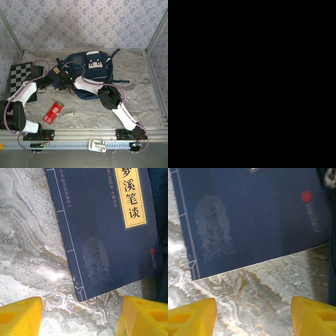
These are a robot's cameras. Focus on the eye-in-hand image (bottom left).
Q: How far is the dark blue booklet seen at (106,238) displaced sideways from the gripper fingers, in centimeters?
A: Right: 3.3 cm
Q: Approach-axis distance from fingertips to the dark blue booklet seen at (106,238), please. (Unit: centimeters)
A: 10.5 cm
